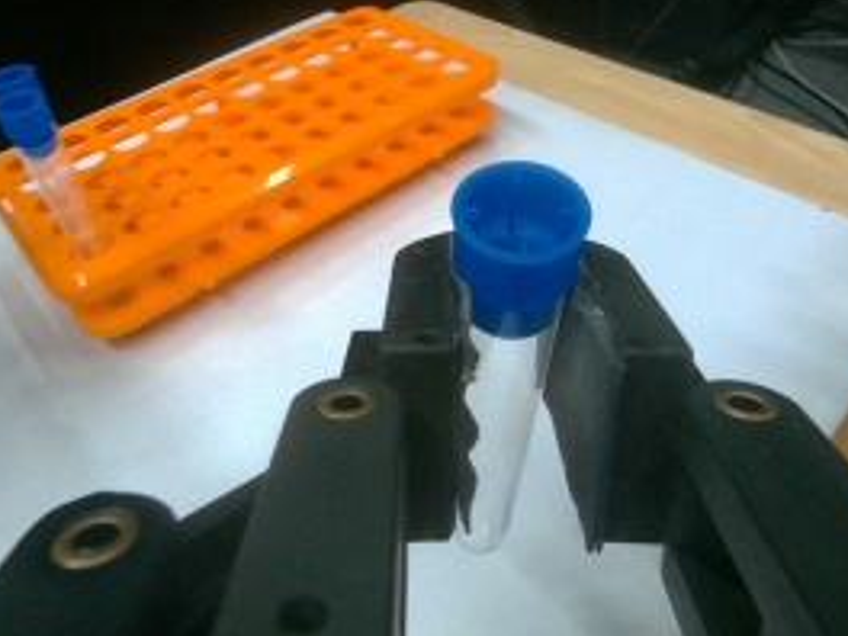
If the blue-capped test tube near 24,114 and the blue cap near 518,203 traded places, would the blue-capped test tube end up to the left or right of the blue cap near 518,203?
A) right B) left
A) right
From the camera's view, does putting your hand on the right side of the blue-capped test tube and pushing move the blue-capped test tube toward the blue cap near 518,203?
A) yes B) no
B) no
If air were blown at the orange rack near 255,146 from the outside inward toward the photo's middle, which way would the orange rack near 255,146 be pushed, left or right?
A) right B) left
A) right
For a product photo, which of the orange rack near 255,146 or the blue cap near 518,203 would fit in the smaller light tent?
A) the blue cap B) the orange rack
A) the blue cap
